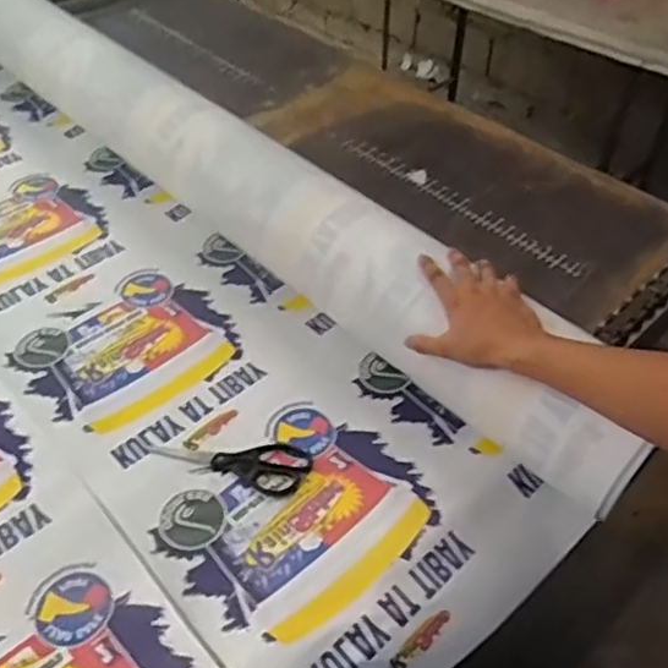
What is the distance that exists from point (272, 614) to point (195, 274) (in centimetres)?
55.2

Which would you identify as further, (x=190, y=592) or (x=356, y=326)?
(x=356, y=326)

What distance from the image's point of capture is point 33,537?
76.3cm

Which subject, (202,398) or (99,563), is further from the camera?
(202,398)

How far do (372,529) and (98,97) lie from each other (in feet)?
2.78

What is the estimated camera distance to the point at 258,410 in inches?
35.36

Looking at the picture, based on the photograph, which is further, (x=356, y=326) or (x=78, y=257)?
(x=78, y=257)

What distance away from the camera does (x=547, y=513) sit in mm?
795

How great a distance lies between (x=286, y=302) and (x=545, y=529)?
466 millimetres

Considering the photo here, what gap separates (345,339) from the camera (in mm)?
968

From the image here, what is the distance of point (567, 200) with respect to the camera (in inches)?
46.45

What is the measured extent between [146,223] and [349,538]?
666 millimetres

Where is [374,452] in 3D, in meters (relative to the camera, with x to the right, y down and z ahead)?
(0.050, 0.143, 0.848)

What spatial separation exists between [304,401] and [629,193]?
0.69 meters

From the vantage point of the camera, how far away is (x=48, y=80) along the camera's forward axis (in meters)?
1.32

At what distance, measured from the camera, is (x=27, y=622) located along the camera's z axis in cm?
70.4

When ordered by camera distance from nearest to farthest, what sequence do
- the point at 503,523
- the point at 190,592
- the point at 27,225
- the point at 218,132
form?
the point at 190,592
the point at 503,523
the point at 218,132
the point at 27,225

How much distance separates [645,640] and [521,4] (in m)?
1.69

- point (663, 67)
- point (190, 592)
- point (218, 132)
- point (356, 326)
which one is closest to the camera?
point (190, 592)

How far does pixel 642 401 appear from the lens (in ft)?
1.80

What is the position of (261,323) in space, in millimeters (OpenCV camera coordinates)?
(-105, -15, 1002)

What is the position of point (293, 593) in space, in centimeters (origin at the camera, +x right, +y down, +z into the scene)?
(-4.2, 26.3, 71.3)

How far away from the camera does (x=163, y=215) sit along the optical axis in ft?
3.86
